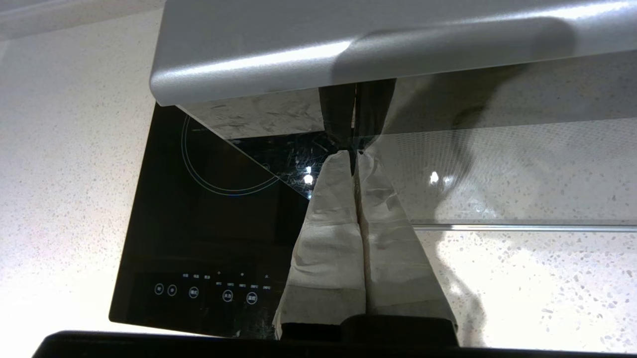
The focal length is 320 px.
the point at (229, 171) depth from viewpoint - 39.8 centimeters
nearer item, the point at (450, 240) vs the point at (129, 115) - the point at (450, 240)
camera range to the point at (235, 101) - 9.8 centimeters
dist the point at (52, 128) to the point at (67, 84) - 8.7 centimeters
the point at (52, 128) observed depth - 54.6 centimeters
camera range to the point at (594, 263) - 26.1 centimeters
